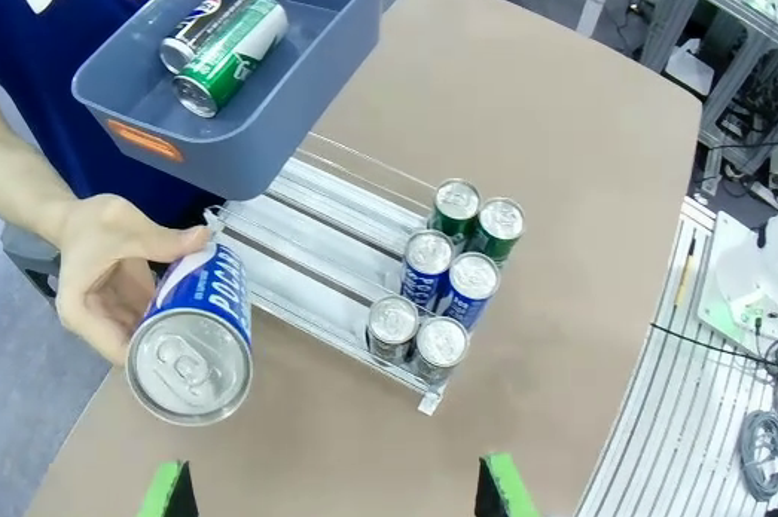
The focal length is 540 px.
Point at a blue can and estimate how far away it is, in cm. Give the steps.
Position in the image: (429, 251)
Edge pixels: (403, 260), (445, 274)
Size in pixels = sqrt((445 - 403)^2 + (274 - 260)^2) = 44 px
Actual size: about 4.6 cm
Distance from the camera = focal length * actual size / size in pixels = 540 * 4.6 / 44 = 56.5 cm
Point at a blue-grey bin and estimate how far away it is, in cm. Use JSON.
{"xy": [231, 155], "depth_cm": 39.5}
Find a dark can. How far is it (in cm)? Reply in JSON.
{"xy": [201, 25], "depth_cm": 45.7}
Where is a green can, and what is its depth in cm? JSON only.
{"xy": [210, 80], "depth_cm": 43.7}
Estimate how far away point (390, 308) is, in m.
0.54
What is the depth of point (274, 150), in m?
0.43
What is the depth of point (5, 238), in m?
1.30
